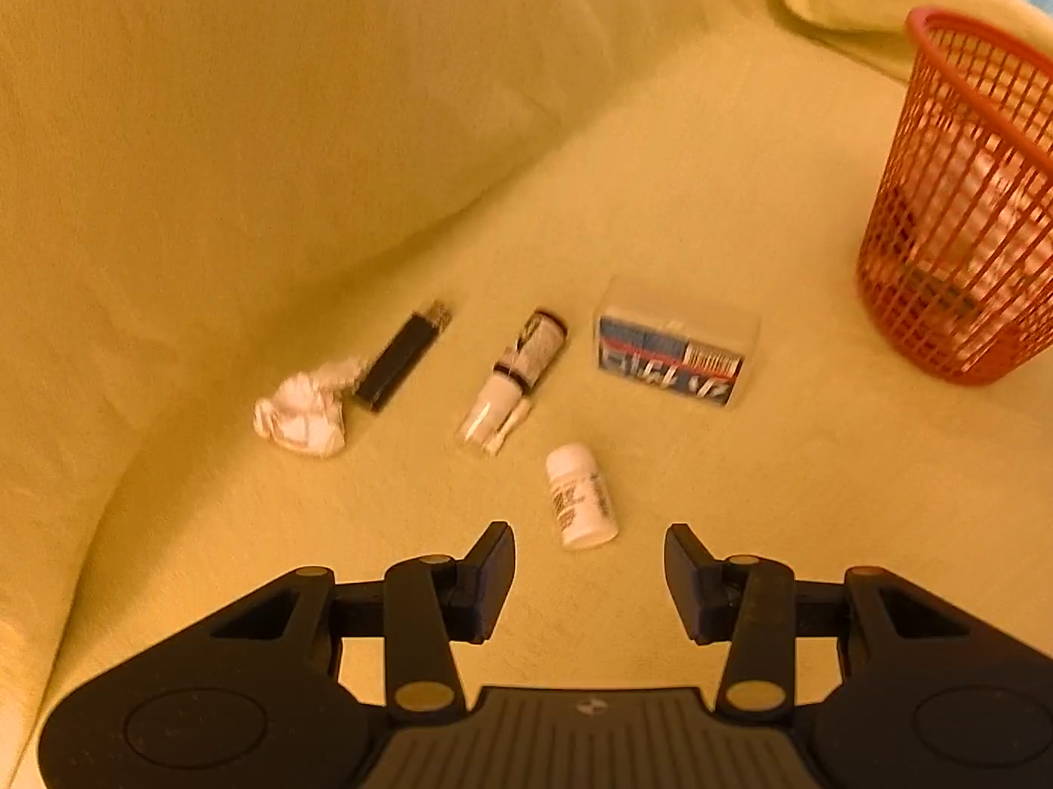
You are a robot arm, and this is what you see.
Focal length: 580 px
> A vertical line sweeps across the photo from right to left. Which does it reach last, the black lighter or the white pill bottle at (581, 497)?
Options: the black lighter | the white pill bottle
the black lighter
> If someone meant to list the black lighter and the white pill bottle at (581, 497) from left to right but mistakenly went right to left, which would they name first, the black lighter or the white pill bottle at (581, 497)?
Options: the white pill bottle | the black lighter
the white pill bottle
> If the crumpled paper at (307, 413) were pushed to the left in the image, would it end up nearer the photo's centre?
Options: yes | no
no
